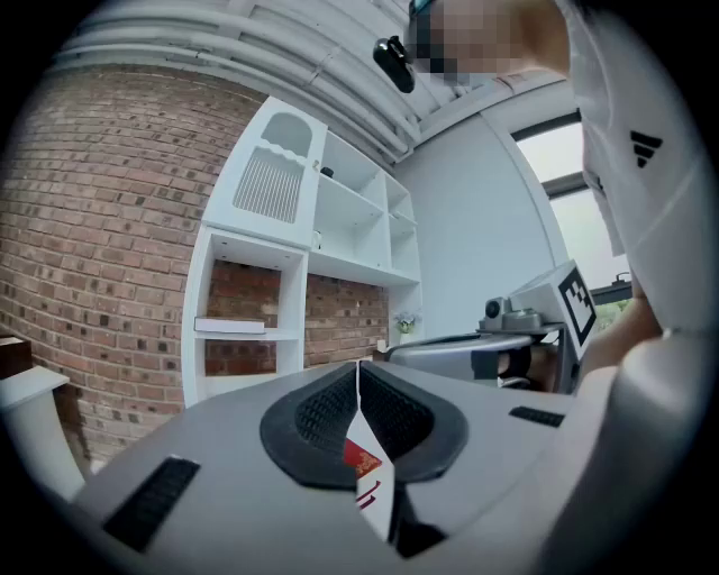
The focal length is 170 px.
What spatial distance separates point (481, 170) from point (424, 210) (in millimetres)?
508

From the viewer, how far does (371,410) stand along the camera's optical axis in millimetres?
88

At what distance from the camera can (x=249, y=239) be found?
0.38 metres

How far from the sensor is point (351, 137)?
3.997 ft

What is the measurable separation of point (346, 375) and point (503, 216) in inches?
45.20

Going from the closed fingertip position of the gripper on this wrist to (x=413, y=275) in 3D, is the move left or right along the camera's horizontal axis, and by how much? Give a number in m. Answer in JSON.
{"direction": "right", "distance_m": 0.294}

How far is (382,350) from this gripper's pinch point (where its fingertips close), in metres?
0.89

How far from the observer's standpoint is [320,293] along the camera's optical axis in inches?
32.86

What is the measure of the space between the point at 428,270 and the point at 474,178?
2.455 ft

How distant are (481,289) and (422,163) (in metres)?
1.21

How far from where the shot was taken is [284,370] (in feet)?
1.62

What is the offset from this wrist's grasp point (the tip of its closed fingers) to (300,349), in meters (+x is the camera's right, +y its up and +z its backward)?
(-0.167, -0.125, -0.323)

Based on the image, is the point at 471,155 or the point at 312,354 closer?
the point at 312,354

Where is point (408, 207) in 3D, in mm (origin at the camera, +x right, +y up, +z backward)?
(330, 516, -1046)

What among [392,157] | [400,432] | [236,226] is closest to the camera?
[400,432]

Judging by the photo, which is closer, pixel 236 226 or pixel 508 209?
pixel 236 226

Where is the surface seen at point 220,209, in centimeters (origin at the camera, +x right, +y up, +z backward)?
(-33.5, 18.4, -32.6)

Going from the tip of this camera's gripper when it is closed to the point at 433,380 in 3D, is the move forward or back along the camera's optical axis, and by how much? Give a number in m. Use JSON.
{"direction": "back", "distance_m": 0.035}

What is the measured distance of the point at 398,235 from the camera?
1.04 metres

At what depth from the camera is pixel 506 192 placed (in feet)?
2.47

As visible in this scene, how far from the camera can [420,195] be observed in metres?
1.19

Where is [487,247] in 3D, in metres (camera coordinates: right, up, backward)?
(0.703, 0.204, -0.790)

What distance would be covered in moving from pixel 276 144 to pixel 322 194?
0.902ft

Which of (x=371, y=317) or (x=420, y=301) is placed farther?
(x=371, y=317)

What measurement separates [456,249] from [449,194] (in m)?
0.45

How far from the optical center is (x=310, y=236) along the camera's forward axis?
19.20 inches

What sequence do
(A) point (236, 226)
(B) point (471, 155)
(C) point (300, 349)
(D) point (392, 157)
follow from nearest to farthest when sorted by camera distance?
(A) point (236, 226), (C) point (300, 349), (B) point (471, 155), (D) point (392, 157)
